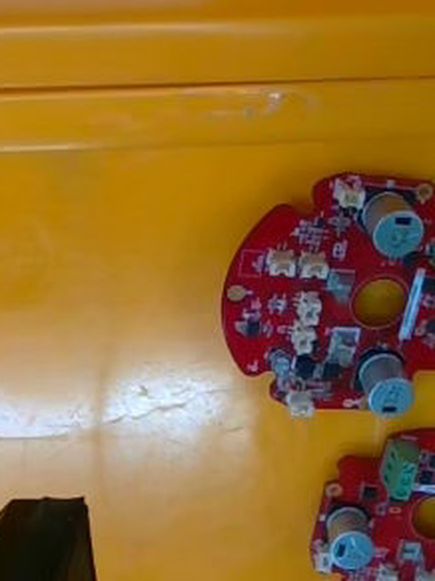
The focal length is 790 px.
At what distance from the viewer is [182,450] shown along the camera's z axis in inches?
12.46

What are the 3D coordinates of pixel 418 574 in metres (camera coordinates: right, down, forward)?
(0.079, 0.110, 0.326)

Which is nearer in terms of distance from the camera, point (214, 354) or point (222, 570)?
point (214, 354)

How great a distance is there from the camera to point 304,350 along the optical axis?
0.270 m

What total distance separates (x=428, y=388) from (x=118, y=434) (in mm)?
118

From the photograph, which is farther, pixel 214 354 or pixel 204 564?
pixel 204 564

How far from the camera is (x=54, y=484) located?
1.079 ft

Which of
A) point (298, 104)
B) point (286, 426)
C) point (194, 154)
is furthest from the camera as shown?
point (286, 426)

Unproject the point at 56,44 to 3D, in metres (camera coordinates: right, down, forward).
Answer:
(-0.037, -0.057, 0.178)

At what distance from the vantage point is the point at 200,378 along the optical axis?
0.981 feet

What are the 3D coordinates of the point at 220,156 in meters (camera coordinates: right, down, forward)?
(0.001, -0.044, 0.255)

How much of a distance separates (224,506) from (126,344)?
0.083 m

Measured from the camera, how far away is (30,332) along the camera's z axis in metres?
0.293

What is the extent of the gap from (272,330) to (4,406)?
0.358ft

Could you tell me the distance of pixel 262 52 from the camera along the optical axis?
175 mm

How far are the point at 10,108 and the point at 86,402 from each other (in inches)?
5.81

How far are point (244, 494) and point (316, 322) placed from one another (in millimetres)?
94

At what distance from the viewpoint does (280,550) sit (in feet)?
1.115

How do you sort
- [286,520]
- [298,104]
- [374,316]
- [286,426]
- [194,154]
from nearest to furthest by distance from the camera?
[298,104] → [194,154] → [374,316] → [286,426] → [286,520]

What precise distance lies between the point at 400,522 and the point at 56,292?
0.522 ft

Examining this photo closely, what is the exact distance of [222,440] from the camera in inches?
12.33

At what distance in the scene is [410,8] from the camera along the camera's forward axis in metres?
0.173
